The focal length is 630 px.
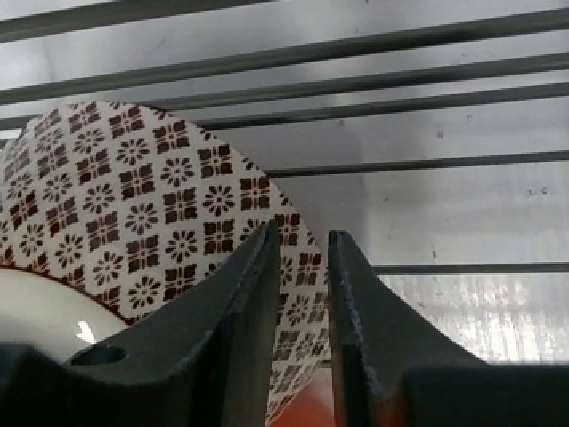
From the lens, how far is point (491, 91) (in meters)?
0.176

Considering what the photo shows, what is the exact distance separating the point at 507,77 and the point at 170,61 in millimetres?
114

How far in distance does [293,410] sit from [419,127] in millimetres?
111

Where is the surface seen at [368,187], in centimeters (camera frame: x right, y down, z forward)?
(2.7, -0.8, 20.0)

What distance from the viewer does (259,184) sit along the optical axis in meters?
0.158

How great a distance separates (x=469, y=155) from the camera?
18.5 cm

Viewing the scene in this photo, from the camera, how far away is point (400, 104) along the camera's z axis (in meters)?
0.188

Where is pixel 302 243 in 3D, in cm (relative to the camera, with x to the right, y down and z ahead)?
(0.5, 0.8, 16.6)

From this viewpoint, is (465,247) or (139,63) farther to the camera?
(139,63)

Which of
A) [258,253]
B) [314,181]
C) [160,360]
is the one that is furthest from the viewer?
[314,181]

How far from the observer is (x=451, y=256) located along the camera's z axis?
194 millimetres

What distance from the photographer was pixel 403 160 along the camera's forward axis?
7.60 inches

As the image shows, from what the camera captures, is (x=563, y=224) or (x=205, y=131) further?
(x=563, y=224)

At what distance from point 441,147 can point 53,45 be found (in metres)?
0.150

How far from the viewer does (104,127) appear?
0.154 m

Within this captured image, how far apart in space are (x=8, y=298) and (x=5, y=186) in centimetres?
2.8

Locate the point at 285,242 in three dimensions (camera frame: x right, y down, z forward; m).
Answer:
(0.000, 0.007, 0.161)

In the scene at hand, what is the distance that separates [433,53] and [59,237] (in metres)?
0.115

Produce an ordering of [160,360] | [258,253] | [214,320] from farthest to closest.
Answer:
[258,253], [214,320], [160,360]

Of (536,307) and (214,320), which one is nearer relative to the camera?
(214,320)

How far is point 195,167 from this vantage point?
6.00 inches

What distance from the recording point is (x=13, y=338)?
0.142 metres

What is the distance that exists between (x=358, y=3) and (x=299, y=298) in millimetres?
91
